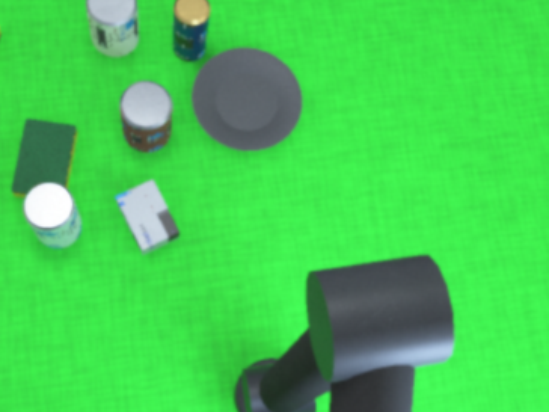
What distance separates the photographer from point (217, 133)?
1.253 metres

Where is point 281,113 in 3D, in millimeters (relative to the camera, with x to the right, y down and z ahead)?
(11, -145, 1281)

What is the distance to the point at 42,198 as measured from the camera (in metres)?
1.081

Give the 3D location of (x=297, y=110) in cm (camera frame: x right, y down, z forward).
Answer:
(3.7, -15.0, 127.9)

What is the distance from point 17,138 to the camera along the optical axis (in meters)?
1.223

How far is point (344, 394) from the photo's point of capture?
1.844 ft

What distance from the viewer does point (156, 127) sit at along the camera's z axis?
3.755 feet

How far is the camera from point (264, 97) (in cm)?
128.9

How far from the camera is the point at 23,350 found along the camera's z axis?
3.758 feet

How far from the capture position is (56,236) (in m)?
1.113

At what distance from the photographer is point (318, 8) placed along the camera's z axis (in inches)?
53.08
